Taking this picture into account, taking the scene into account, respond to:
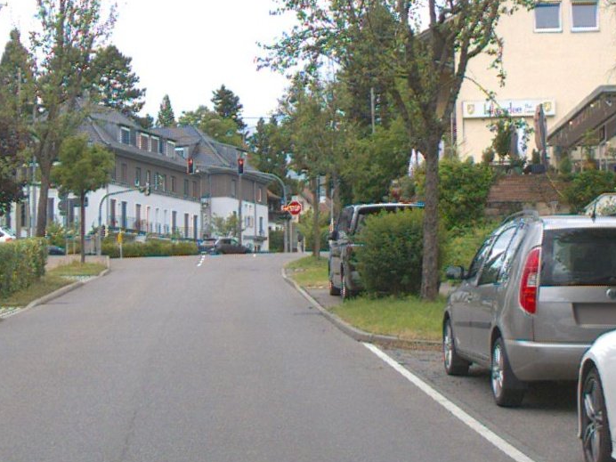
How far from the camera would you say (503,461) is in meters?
9.65

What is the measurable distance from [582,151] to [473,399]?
3969 cm

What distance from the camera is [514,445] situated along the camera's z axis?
10.4 metres

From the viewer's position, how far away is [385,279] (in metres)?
25.0

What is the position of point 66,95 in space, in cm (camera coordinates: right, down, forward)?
(-674, -359, 3974)

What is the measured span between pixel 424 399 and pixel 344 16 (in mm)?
9697

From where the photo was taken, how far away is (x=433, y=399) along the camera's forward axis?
13033 millimetres

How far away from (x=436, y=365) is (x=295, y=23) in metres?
7.80

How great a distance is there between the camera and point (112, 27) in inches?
1495

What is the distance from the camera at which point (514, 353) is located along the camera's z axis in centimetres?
1229

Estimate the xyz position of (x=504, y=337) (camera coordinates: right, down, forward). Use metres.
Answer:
(1.74, 0.90, 12.90)

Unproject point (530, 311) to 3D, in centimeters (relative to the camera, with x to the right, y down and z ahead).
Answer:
(186, 64, 1217)

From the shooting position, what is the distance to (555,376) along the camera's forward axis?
12204 mm

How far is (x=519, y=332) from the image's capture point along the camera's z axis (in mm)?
12294

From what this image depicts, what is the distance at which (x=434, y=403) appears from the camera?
1273 centimetres
